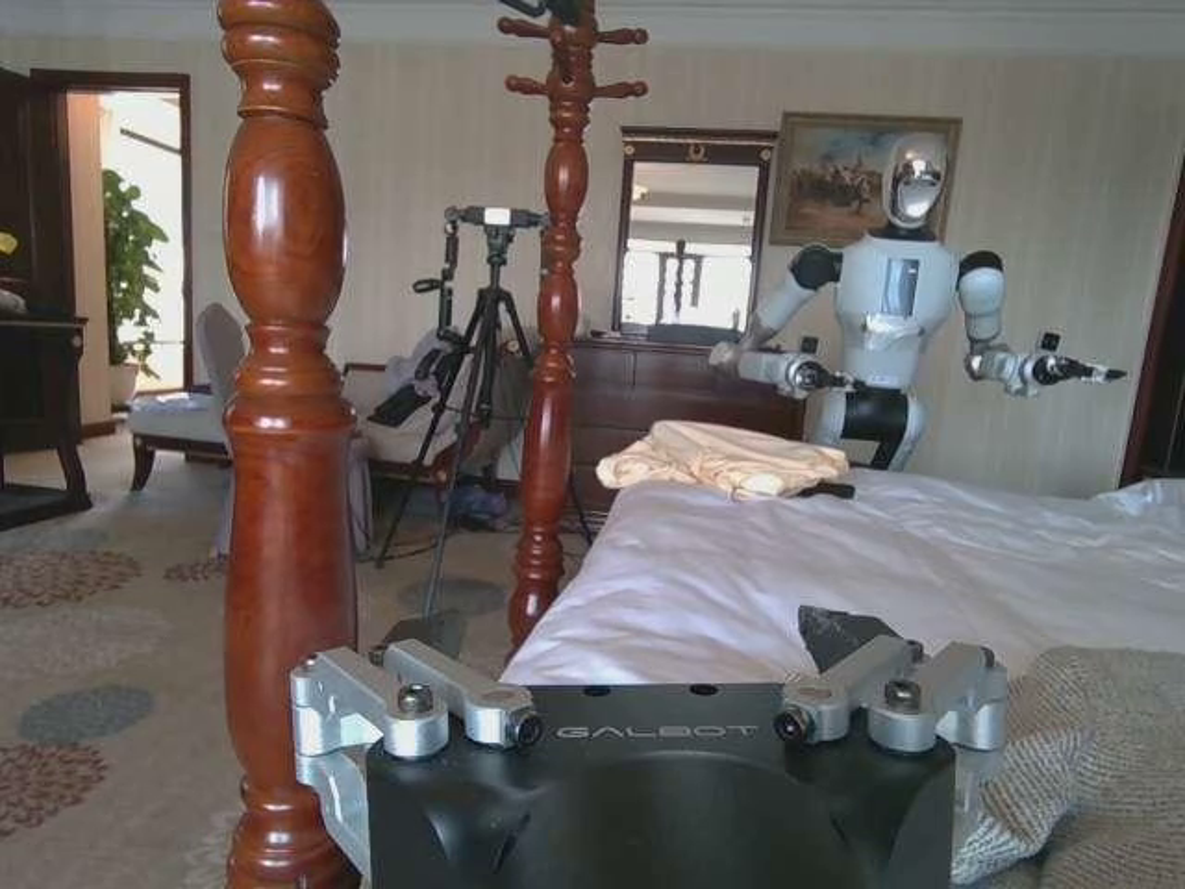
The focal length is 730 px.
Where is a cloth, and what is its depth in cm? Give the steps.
Location: (747, 463)
Endpoints: (620, 452), (845, 471)
Apparent size = √((845 - 620)² + (471 - 452)²) = 226 px
Real size ≈ 46.8 cm
Depth = focal length · real size / apparent size = 730 · 46.8 / 226 = 151.2 cm
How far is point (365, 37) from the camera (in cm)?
372.5
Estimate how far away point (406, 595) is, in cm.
243.6
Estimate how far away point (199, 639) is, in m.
1.986
